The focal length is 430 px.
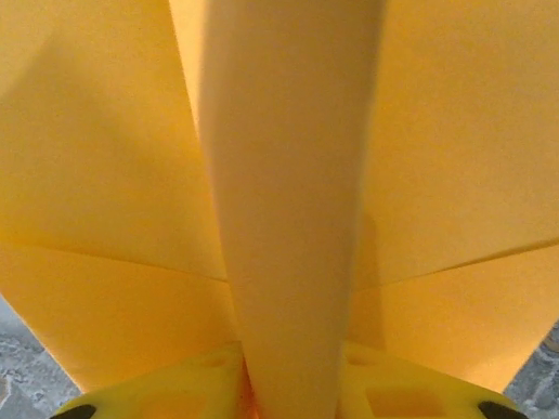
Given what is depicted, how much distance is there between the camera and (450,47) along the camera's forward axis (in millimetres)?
71

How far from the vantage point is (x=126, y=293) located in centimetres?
7.7

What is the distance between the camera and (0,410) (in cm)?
9.5

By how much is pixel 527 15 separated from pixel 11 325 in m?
0.116

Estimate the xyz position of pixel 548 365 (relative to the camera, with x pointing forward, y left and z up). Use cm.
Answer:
(9.7, -6.1, -3.6)

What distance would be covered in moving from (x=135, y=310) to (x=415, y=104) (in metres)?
0.062

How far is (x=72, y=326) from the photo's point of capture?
0.080 meters

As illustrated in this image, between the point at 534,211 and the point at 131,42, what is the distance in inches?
2.94

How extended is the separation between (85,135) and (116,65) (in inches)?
0.51

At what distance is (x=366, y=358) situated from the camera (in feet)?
0.253

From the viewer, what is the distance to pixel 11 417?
95 millimetres

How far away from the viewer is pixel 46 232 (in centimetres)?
7.1

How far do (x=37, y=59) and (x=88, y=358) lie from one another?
5.7cm

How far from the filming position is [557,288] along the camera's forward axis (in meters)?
0.078

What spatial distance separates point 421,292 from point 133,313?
53mm

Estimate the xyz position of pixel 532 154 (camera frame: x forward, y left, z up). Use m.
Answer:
(0.074, -0.044, 0.010)

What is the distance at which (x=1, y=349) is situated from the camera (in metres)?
0.091

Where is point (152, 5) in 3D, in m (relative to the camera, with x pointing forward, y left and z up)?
(0.068, 0.021, 0.033)
